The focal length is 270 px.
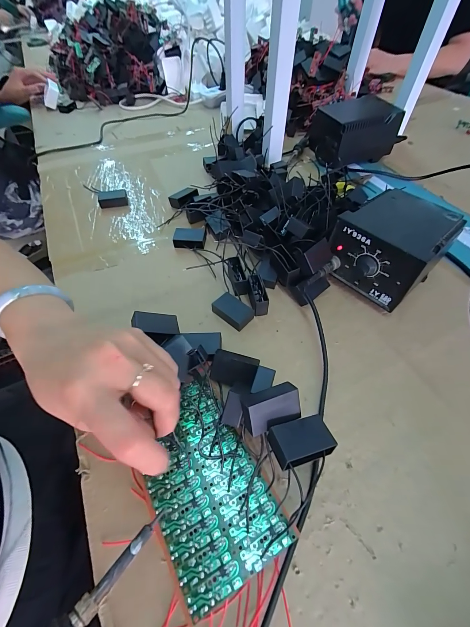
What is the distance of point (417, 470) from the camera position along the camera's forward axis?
252 millimetres

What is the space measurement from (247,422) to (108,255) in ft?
1.091

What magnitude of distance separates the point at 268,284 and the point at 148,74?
0.828 metres

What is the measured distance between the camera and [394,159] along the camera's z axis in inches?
23.84

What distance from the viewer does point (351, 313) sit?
1.187ft

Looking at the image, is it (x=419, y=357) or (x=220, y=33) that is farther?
(x=220, y=33)

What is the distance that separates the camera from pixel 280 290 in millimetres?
383

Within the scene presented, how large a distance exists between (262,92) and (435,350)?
2.387 ft

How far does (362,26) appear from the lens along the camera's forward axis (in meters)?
0.632

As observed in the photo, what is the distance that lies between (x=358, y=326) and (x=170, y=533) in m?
0.293

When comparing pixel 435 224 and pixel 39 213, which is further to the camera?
pixel 39 213

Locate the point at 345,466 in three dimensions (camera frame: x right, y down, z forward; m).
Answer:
(0.102, 0.143, 0.253)

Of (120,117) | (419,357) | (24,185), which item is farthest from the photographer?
(24,185)

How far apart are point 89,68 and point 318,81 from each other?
2.141 ft

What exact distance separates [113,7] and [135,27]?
0.137 m

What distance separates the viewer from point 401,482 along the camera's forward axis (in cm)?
24.7

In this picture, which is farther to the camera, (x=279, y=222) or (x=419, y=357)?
(x=279, y=222)

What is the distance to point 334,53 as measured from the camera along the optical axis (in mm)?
714

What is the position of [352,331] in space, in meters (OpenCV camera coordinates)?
(0.148, 0.022, 0.343)

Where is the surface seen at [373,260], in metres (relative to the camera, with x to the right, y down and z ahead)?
(0.166, -0.064, 0.326)

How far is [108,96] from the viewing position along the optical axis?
2.584 feet

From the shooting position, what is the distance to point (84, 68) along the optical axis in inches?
31.55

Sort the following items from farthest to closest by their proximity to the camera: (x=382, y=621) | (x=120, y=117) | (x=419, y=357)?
1. (x=120, y=117)
2. (x=419, y=357)
3. (x=382, y=621)
